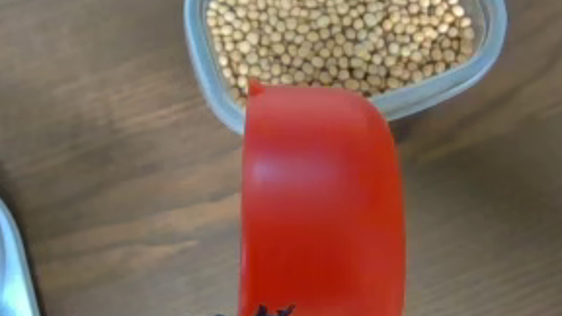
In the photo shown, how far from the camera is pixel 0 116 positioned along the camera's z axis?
40.0 centimetres

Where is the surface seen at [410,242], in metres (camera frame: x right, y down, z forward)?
(0.074, 0.049, 0.373)

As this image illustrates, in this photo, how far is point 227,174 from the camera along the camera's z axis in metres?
0.387

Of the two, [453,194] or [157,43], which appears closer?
[453,194]

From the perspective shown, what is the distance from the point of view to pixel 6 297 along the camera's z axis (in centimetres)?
34.4

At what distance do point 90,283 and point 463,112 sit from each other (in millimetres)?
247

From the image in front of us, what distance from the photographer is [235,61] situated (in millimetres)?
342

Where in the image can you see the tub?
(498, 10)

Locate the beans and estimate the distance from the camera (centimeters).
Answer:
(342, 10), 35.6 centimeters

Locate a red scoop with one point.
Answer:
[326,219]

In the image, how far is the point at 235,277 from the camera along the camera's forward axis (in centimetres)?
36.9

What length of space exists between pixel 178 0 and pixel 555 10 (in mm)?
242

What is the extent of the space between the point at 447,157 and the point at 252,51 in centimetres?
13.5

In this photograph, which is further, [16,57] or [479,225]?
[16,57]

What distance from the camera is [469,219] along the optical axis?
1.237 feet

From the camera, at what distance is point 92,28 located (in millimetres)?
416

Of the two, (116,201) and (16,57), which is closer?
(116,201)

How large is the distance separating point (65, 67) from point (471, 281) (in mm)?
284

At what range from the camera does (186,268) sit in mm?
371

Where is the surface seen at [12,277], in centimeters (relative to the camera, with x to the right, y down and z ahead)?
(-15.2, 6.8, 34.7)
